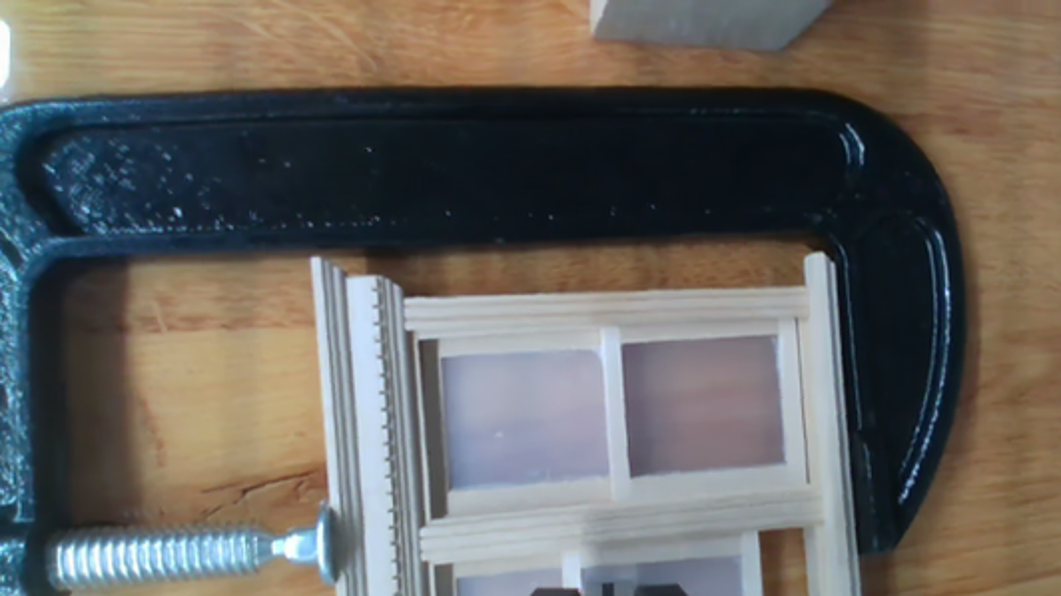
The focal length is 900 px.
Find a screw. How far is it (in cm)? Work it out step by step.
Position in the image: (100, 557)
Edges: (48, 562), (332, 543)
Size in the image = √((332 − 48)² + (562 − 543)²) = 285 px
Actual size ≈ 7.1 cm
Distance = focal length × actual size ÷ size in the image = 900 × 7.1 ÷ 285 = 22.4 cm
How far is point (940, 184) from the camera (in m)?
0.278
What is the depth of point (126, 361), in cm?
25.3
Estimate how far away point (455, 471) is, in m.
0.263
